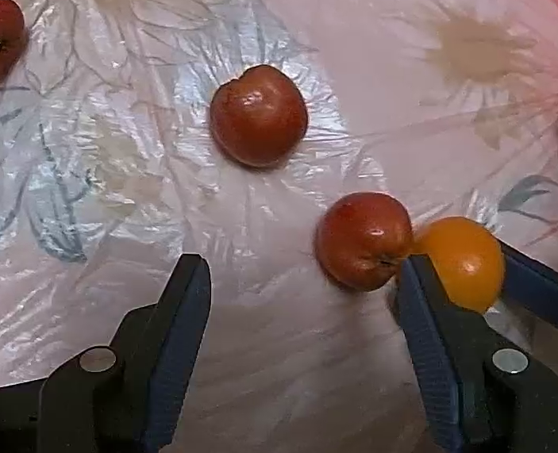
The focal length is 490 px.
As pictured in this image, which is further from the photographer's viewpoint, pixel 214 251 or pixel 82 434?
pixel 214 251

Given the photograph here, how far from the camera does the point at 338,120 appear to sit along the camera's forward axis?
0.179 metres

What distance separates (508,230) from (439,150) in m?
0.046

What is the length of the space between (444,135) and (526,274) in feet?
0.221

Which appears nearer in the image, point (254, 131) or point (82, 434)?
point (82, 434)

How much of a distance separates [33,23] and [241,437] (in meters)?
0.164

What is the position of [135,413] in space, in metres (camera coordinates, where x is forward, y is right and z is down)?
(0.075, -0.024, 0.032)

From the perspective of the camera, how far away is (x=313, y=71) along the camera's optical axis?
0.182 meters

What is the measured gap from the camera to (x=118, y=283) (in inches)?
5.78

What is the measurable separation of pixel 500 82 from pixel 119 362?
20.8cm

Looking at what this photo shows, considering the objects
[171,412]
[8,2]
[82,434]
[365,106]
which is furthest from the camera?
[365,106]

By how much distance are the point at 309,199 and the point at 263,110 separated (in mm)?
36

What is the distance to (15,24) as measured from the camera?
14.2 centimetres

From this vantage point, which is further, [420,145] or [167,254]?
[420,145]

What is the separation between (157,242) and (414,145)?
0.344 ft

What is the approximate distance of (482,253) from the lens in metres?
0.154

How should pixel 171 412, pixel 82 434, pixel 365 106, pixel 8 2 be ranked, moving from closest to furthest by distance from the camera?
pixel 82 434 → pixel 171 412 → pixel 8 2 → pixel 365 106

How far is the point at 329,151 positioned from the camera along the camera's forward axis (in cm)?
17.5

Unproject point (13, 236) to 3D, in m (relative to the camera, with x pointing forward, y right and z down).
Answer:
(0.141, -0.085, 0.006)

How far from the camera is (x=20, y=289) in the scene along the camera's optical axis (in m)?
0.137

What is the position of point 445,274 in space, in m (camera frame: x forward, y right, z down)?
(0.151, 0.053, 0.017)

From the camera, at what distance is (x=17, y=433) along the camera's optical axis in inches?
2.85

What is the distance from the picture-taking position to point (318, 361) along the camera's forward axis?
155 millimetres
